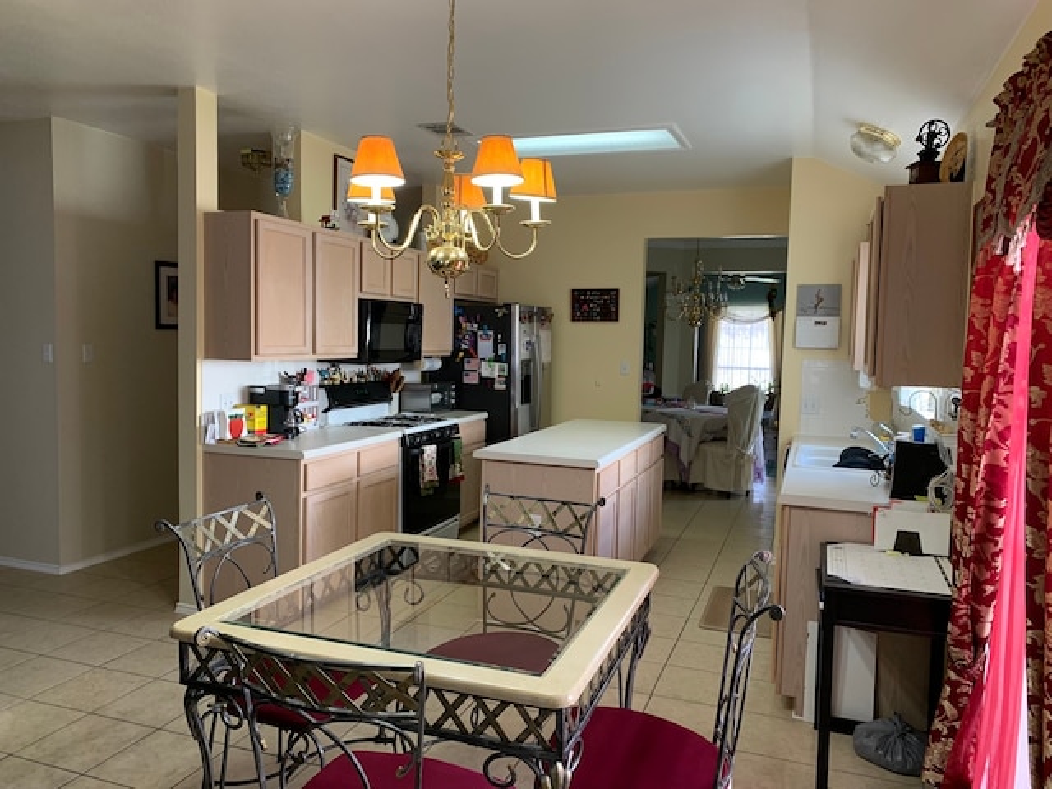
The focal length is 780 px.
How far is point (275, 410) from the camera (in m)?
4.234
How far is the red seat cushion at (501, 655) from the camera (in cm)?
203.1
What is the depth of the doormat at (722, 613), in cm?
404.7
